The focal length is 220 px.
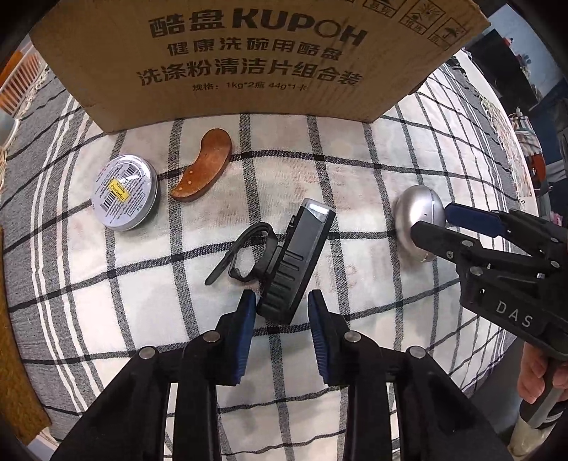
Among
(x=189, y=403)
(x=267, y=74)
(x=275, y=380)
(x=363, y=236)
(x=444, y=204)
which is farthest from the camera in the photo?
(x=444, y=204)

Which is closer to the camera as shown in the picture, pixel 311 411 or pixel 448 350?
pixel 311 411

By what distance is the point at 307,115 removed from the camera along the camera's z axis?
0.158 metres

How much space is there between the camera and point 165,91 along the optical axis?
0.331 ft

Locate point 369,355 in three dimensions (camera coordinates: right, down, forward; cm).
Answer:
(3.0, 4.4, 6.4)

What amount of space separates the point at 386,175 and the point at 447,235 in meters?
0.082

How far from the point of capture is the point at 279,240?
0.140m

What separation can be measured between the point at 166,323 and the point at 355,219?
151 millimetres

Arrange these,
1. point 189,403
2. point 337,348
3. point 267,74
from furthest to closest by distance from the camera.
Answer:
point 267,74 > point 337,348 > point 189,403

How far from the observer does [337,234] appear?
150 mm

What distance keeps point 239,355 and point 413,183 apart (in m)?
0.193

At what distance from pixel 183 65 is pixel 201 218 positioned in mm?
96

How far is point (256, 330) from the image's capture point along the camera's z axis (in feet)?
0.426

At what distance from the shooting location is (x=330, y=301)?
0.143 metres

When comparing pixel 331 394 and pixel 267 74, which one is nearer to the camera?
pixel 267 74

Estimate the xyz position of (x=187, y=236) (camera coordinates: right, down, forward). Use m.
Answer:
(-0.061, 0.003, 0.129)

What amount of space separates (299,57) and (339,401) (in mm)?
239

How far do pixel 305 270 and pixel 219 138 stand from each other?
0.327 feet

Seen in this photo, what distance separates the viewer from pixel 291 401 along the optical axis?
0.126 metres

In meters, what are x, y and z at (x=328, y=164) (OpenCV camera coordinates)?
(0.033, -0.050, 0.156)

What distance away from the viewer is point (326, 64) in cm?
9.8

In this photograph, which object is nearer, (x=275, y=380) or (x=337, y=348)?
(x=337, y=348)

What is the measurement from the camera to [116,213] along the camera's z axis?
0.104 m
